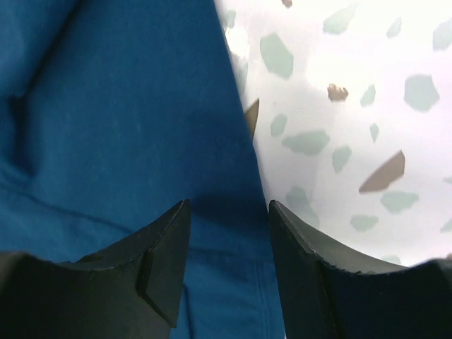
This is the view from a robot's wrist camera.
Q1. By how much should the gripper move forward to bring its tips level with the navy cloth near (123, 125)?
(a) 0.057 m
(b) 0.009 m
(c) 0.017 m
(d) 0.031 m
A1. (d)

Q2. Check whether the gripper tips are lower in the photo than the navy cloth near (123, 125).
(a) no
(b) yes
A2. (b)

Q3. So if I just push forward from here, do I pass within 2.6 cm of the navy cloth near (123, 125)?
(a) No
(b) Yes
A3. (a)

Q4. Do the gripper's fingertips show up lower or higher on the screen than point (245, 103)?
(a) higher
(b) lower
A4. (b)

